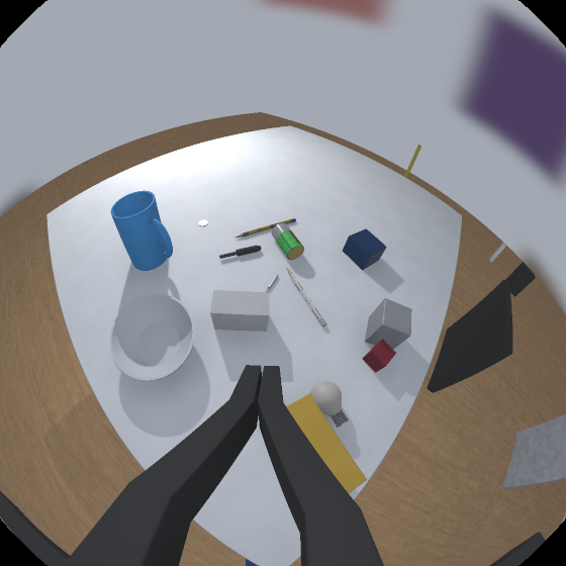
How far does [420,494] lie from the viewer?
0.731 m

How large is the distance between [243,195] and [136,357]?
0.400 meters

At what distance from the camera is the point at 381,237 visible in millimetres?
476

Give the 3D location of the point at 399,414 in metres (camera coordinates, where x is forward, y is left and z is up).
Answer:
(0.248, -0.159, -0.179)

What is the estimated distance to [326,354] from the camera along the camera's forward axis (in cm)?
29.4

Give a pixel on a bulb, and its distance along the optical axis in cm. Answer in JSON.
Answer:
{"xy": [329, 401], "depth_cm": 22.2}

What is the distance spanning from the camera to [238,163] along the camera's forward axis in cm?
60.4

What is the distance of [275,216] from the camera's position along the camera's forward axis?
1.505 feet

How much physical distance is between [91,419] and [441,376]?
2.036 meters

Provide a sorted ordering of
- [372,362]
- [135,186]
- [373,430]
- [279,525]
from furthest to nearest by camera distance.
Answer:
[135,186]
[372,362]
[373,430]
[279,525]

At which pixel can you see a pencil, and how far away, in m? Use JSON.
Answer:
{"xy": [307, 298], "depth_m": 0.336}

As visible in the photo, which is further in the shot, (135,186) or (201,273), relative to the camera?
(135,186)

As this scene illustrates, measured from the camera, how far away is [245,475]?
0.187 m

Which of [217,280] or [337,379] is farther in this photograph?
[217,280]

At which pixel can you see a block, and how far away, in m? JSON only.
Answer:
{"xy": [326, 442], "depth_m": 0.178}

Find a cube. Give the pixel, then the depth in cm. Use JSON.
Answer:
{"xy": [379, 356], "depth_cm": 27.0}

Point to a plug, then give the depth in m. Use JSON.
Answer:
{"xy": [242, 252], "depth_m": 0.372}

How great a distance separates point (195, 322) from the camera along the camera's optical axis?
29.4 cm

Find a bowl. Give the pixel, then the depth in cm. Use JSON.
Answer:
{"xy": [152, 337], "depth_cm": 26.5}

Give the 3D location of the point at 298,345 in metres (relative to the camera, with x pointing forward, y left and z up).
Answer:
(0.297, -0.021, -0.083)

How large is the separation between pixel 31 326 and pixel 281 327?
6.507ft

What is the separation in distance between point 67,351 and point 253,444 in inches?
60.57

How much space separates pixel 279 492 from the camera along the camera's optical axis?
17.8cm
